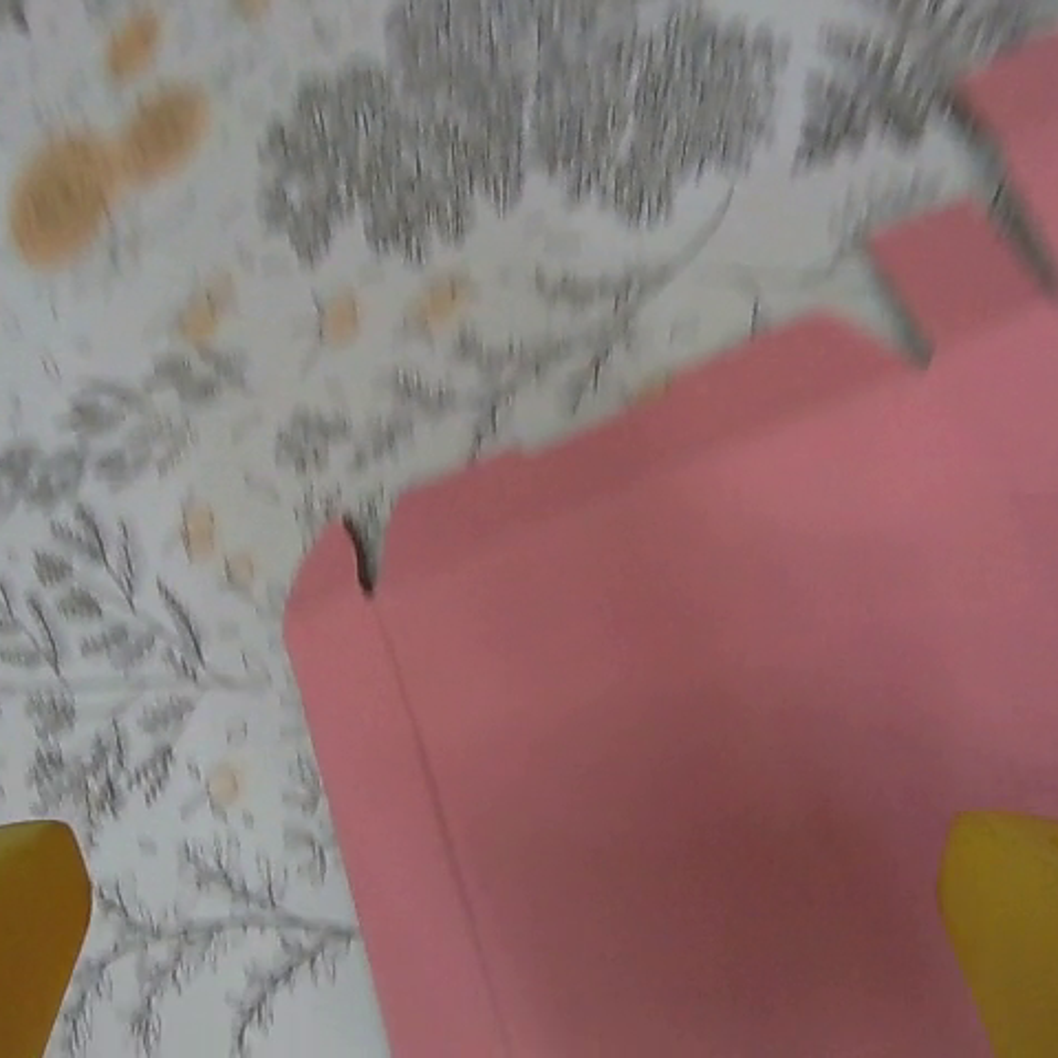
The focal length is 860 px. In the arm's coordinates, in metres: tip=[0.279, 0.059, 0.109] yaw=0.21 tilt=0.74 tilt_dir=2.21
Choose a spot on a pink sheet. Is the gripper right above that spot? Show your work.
Pink sheet: pixel (668, 693)
Where the gripper would land: (673, 788)
Offset right in the image ~ 0.000 m
Offset up in the image ~ 0.019 m
Image right, in the arm's axes = (cos(yaw), sin(yaw)) = (cos(0.21), sin(0.21)) = (0.978, 0.208)
Image up, in the arm's axes = (-sin(yaw), cos(yaw)) = (-0.208, 0.978)
Move = offset right * image right + offset up * image up = 0.000 * (0.978, 0.208) + 0.019 * (-0.208, 0.978) = (-0.004, 0.019) m
Target = tip + move = (0.279, 0.059) + (-0.004, 0.019) = (0.275, 0.078) m
Length of the move = sqrt((-0.004)**2 + 0.019**2) = 0.019 m
Lined up (within 0.02 m)? 0.019 < 0.02, so yes
